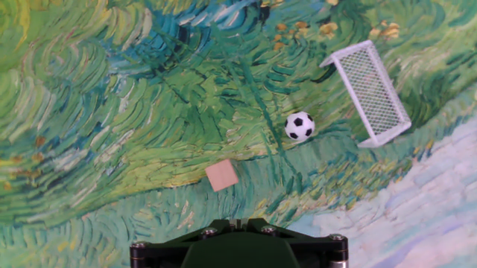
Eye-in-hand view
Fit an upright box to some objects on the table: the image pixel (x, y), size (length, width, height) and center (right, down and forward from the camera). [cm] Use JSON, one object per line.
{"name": "white toy soccer goal", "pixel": [361, 68], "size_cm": [11.6, 8.6, 5.9], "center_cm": [15.2, -4.7, 39.5]}

